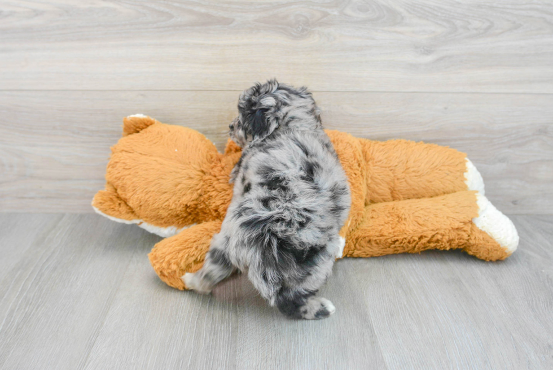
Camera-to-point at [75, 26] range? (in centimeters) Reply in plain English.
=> About 68.2 cm from the camera.
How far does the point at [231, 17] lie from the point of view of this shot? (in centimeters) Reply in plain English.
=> Its depth is about 67.8 cm.
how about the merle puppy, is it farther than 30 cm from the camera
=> yes
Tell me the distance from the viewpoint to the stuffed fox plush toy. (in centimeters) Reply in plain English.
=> That's 69.6 cm.
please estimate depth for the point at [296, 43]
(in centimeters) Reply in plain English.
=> Depth: 69.2 cm.
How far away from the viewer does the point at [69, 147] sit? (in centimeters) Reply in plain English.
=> Roughly 74.6 cm.
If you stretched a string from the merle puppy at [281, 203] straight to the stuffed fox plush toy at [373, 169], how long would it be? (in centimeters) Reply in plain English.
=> Around 20.6 cm, point to point.
